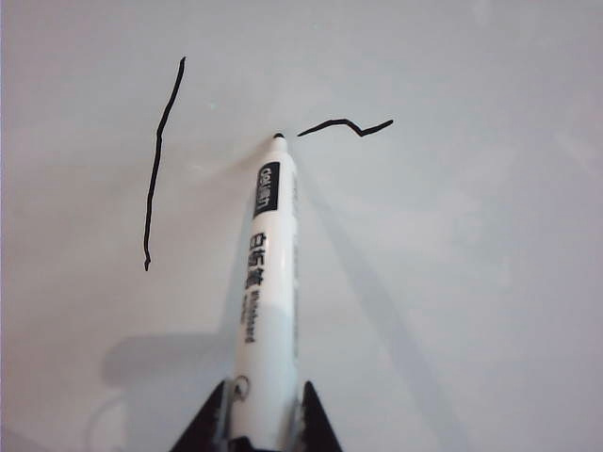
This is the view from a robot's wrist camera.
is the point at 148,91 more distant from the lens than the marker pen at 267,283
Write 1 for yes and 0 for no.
1
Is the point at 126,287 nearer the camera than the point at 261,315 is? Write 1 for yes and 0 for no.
0
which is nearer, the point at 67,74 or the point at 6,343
The closer one is the point at 67,74.
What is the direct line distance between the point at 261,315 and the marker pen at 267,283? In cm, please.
They're about 1 cm apart.
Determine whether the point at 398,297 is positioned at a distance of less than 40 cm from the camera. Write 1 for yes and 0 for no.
1
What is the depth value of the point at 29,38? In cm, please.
21 cm.
